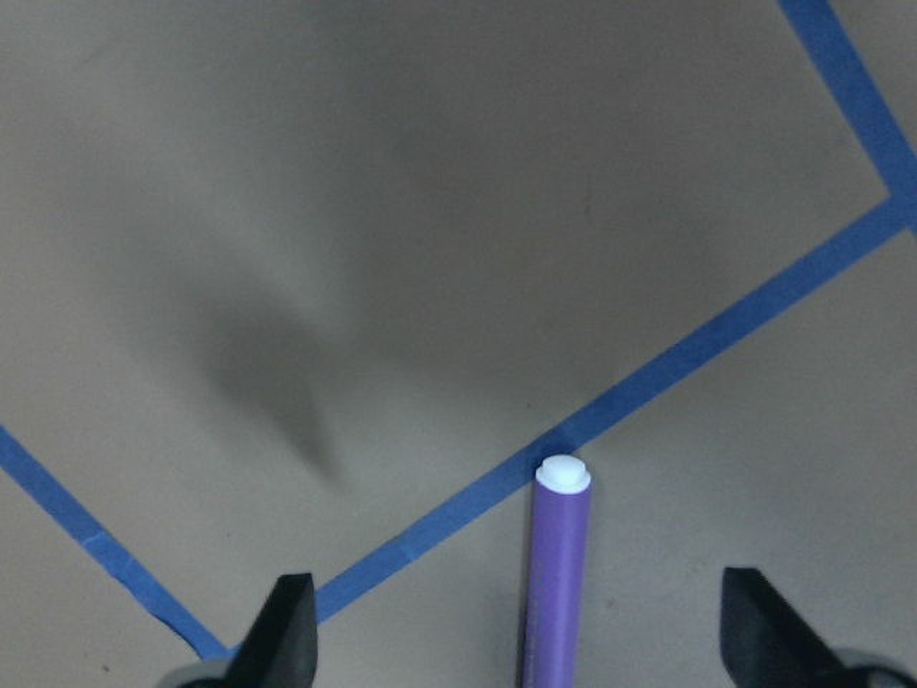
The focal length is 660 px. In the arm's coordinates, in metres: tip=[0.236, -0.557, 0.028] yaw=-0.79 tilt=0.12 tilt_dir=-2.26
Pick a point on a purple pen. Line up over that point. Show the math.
Purple pen: pixel (562, 479)
Spot straight below the gripper: (503, 512)
Offset right in the image ≈ 0.015 m
Offset up in the image ≈ 0.016 m
Image right, in the arm's axes = (cos(yaw), sin(yaw)) = (cos(-0.79), sin(-0.79)) = (0.704, -0.710)
Image up, in the arm's axes = (-sin(yaw), cos(yaw)) = (0.710, 0.704)
Move = offset right × image right + offset up × image up = 0.015 × (0.704, -0.710) + 0.016 × (0.710, 0.704) = (0.022, 0.001) m
Target = tip + move = (0.236, -0.557) + (0.022, 0.001) = (0.258, -0.556) m
Length of the move = √(0.022² + 0.001²) = 0.022 m
Lined up already (within 0.02 m)? 0.022 ≥ 0.02, so no
